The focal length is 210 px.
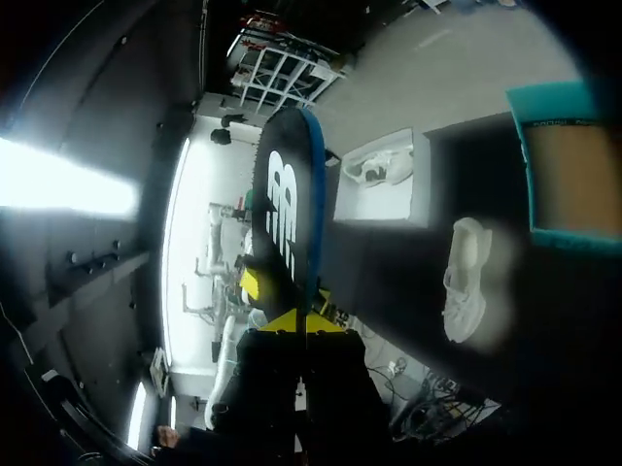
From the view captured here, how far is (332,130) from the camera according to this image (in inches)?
112.35

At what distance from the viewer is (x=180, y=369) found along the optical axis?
3.835m

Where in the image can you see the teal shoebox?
[569, 238]

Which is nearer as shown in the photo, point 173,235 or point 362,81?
point 362,81

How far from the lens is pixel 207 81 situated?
3.617 meters

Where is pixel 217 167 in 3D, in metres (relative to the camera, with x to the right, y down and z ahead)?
(-2.010, -1.569, 4.256)

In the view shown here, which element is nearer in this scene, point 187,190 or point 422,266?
point 422,266

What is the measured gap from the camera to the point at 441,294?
0.439 metres

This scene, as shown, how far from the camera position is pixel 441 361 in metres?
0.377

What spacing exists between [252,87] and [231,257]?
13.026 feet

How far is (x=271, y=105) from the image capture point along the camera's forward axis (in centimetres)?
452.8

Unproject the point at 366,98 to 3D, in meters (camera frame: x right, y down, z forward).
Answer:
(0.804, -1.765, 2.127)

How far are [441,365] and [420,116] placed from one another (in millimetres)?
1867

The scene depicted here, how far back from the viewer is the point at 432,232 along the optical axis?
0.500m

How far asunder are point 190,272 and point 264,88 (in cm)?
422.2

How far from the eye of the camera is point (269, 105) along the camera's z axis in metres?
4.506

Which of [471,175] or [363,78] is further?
[363,78]

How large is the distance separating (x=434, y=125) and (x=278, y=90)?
3363 millimetres
